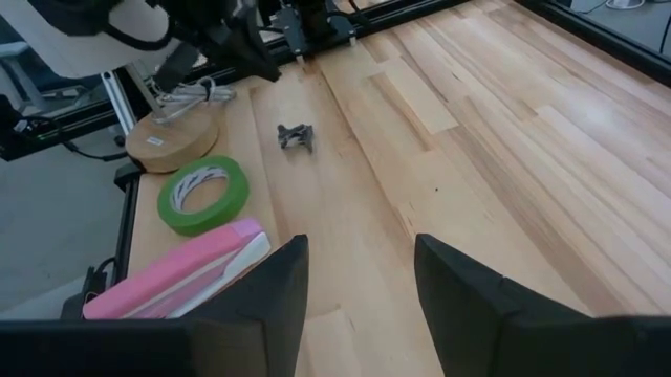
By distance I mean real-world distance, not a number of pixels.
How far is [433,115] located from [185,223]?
1.198 ft

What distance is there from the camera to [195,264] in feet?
1.10

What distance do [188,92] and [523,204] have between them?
523mm

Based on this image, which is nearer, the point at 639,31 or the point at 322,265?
the point at 322,265

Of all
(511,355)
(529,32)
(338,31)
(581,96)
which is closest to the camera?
(511,355)

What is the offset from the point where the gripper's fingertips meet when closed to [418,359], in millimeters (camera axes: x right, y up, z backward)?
(64, -129, -187)

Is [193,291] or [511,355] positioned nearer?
[511,355]

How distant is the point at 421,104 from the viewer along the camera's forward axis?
50.6cm

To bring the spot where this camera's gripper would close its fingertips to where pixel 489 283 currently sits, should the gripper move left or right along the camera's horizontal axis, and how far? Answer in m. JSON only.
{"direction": "right", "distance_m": 0.022}

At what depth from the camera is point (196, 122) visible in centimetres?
53.5

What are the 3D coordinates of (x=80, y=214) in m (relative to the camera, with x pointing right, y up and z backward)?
(-1.355, -0.125, -1.810)

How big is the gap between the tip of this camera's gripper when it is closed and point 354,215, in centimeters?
29.8

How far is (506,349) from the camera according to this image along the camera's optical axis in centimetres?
6.0

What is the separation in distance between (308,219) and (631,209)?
1.118 feet

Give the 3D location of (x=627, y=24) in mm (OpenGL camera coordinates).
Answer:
(1603, 906, -1841)

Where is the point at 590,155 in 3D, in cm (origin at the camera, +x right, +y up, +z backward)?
(29.9, 4.1, -39.2)

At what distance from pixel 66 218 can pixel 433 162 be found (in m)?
2.09

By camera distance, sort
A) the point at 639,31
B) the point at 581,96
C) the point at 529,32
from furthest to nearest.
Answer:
the point at 639,31 → the point at 529,32 → the point at 581,96

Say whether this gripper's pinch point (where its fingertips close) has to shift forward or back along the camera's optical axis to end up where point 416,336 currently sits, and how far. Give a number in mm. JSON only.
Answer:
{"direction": "forward", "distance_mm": 200}

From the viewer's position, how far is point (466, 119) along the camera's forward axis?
0.47m

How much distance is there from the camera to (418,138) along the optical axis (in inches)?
18.26

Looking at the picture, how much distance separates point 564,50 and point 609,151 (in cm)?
21.4

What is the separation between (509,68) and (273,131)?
0.38 metres

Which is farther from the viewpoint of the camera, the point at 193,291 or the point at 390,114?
the point at 390,114

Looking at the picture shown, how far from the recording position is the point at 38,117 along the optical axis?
652mm

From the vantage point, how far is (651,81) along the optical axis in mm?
445

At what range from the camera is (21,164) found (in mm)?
2239
